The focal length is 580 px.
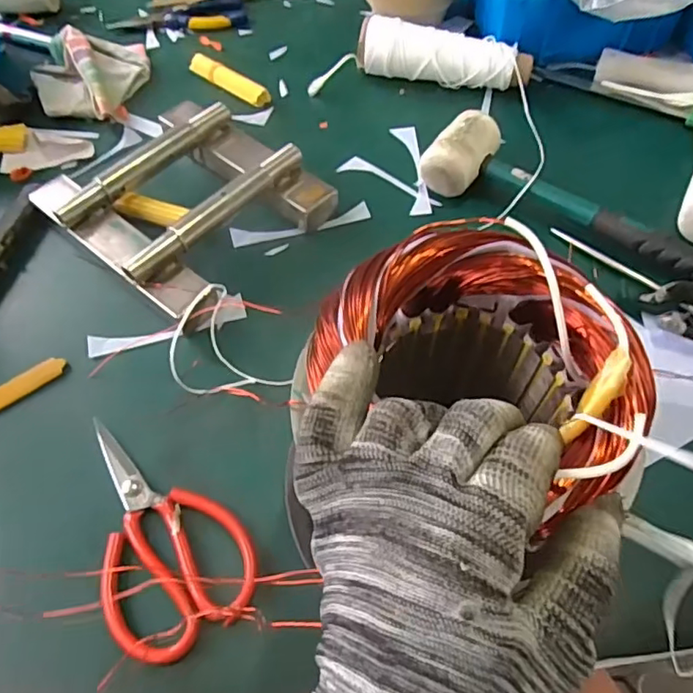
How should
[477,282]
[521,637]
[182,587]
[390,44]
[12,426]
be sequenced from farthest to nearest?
[390,44], [12,426], [182,587], [477,282], [521,637]

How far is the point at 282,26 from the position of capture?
2.179 ft

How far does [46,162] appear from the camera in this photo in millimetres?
551

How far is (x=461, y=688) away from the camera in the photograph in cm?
15.8

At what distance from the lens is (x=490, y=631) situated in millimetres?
161

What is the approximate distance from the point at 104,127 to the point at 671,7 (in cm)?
52.6

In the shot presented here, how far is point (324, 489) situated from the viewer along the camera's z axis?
0.19 m

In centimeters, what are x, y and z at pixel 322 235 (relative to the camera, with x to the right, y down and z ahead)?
(-2.0, -9.5, 49.4)

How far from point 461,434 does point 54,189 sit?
1.505 ft

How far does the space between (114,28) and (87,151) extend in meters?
0.22

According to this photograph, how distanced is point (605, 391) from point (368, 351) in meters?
0.09

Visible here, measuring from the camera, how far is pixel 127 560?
347 millimetres

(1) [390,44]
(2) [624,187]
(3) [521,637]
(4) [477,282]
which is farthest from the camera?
(1) [390,44]

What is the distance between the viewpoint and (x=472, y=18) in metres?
0.66

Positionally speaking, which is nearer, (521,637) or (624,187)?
(521,637)

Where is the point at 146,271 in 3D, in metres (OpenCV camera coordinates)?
(-0.148, -0.056, 0.429)

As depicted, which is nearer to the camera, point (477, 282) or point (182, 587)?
point (477, 282)

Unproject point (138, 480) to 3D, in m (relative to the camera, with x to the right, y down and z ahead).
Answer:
(-0.134, 0.087, 0.373)

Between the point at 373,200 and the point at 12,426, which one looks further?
the point at 373,200

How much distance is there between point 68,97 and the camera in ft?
1.92

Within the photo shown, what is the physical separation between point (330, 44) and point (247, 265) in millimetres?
320

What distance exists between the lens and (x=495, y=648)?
0.16 meters

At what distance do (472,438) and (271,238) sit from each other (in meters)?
0.35
